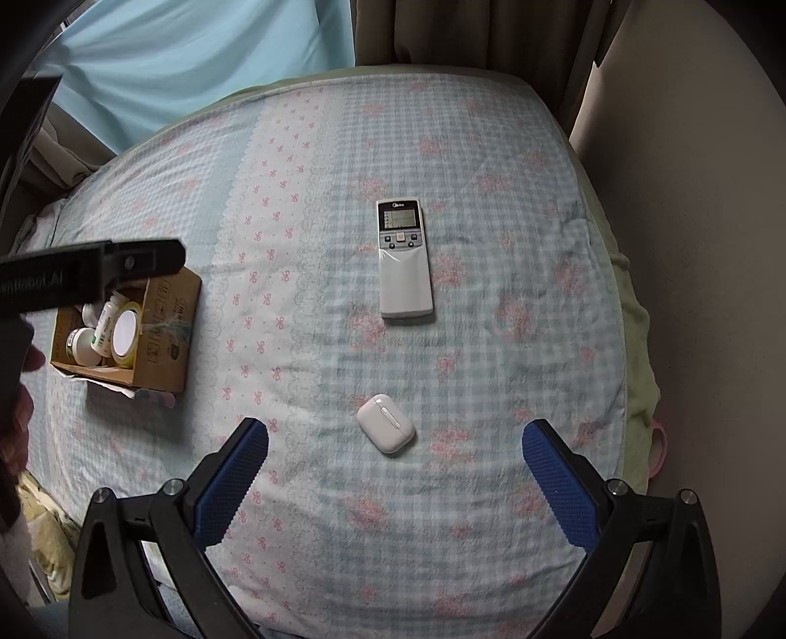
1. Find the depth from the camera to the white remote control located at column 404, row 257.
33.0cm
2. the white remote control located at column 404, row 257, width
5.5cm
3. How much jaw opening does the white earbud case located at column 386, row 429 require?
5.9cm
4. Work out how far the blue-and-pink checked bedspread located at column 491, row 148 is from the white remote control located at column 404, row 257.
25.0cm
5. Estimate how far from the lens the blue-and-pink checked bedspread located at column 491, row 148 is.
38.1cm
